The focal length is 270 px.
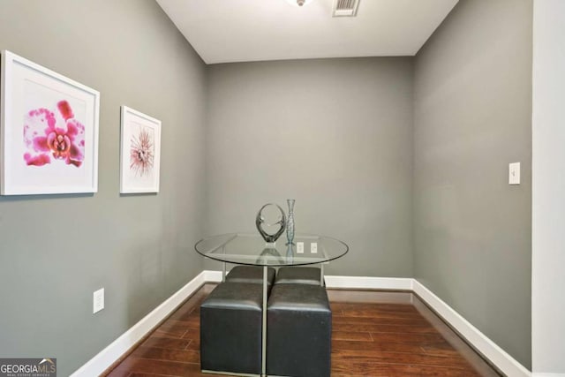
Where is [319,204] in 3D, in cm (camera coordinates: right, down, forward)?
(42, 18, 305)

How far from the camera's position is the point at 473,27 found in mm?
1909

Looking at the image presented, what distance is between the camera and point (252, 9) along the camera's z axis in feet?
7.07

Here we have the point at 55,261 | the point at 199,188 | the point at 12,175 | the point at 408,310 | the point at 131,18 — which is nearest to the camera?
the point at 12,175

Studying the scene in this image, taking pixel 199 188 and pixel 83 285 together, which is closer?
pixel 83 285

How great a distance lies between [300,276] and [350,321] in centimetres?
62

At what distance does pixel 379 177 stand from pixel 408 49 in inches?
53.7

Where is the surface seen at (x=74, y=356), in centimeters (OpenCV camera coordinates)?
(-110, 89, 141)

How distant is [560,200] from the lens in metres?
1.40

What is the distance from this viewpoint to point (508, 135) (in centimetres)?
160

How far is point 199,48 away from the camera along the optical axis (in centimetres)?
277

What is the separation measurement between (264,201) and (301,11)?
1896 millimetres

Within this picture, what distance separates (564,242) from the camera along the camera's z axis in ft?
4.61

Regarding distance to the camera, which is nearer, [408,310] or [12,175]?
[12,175]

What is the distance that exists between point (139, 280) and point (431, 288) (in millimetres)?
2570

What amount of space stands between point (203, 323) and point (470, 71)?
250 cm

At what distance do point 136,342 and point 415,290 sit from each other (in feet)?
8.75

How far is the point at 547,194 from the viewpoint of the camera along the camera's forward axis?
1.41 m

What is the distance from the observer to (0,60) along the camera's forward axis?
3.46 ft

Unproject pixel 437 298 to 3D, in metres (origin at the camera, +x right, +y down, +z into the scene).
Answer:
(1.41, 1.01, 2.42)

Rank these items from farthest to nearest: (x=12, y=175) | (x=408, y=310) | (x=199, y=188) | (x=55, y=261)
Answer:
(x=199, y=188) > (x=408, y=310) > (x=55, y=261) > (x=12, y=175)

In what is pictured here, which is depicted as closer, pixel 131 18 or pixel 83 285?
pixel 83 285

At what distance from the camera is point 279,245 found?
2.03 metres
